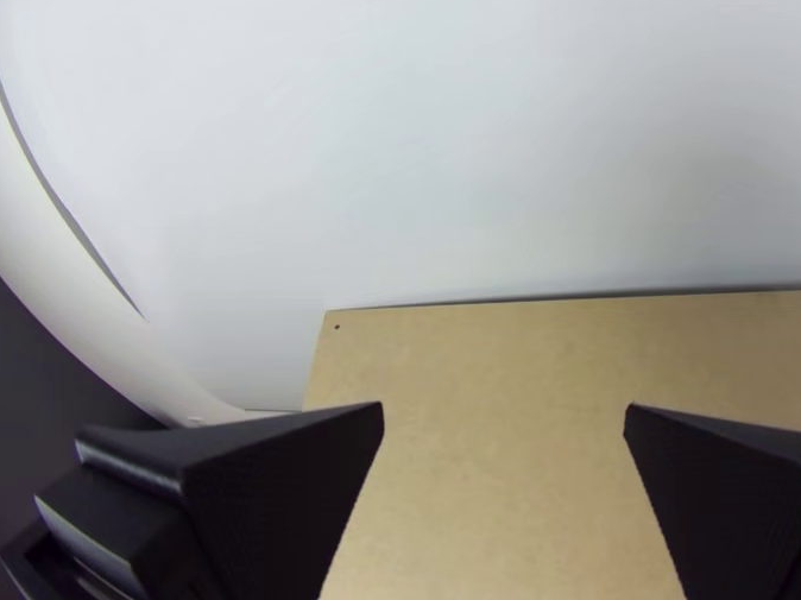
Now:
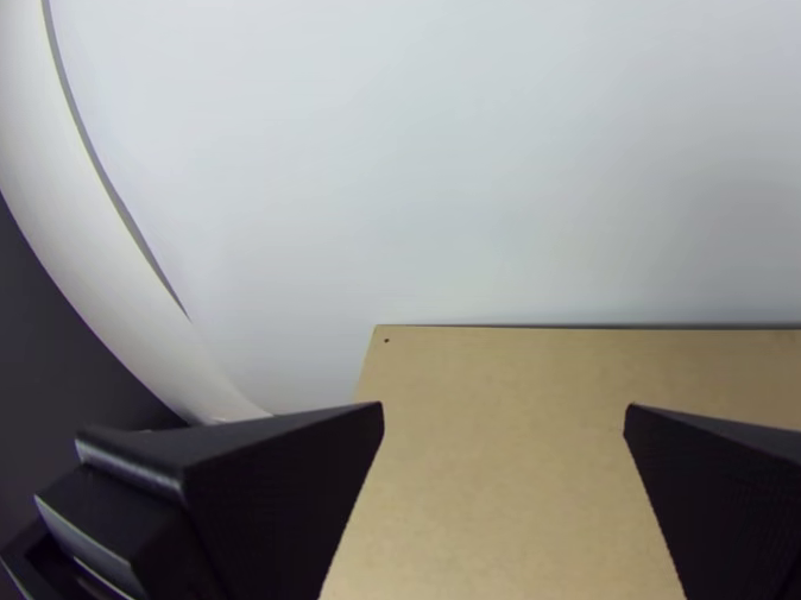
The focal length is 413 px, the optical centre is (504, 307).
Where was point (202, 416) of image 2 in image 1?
[179, 418]
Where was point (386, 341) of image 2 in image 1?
[337, 328]
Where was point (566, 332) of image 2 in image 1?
[527, 304]
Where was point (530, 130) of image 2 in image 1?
[467, 85]
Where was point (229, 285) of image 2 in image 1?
[178, 282]
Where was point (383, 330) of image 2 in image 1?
[333, 316]
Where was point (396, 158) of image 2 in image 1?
[323, 130]
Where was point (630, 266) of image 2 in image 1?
[592, 230]
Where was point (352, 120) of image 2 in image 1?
[273, 94]
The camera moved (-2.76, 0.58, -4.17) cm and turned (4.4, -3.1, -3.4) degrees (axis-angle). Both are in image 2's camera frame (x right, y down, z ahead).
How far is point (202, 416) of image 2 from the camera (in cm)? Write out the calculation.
In image 1: (179, 418)
Lens distortion: too large to triangulate
Depth ≈ 98.8 cm
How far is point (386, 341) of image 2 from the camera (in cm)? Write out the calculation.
In image 1: (337, 328)
Lens distortion: too large to triangulate
Depth ≈ 54.9 cm
